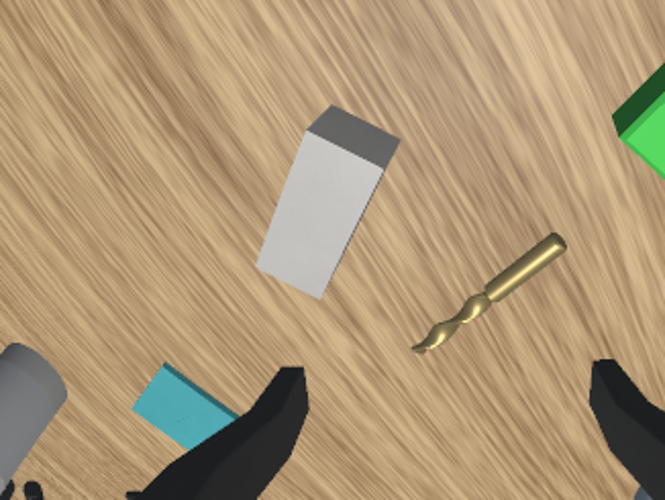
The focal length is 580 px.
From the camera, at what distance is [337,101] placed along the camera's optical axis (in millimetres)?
175

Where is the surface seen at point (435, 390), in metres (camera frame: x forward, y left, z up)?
(0.228, -0.041, -0.057)

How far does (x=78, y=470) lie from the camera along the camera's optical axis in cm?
38.3

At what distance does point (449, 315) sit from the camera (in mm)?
205

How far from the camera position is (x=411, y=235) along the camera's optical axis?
192mm

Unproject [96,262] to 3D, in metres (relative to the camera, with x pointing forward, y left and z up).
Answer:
(0.249, 0.106, -0.004)

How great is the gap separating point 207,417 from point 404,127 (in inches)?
7.17

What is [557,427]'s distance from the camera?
0.22m

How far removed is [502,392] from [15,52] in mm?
237

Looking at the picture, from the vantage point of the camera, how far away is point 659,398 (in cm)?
19.5

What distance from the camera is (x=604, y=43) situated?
13.9 centimetres

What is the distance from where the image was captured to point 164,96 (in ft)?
0.63
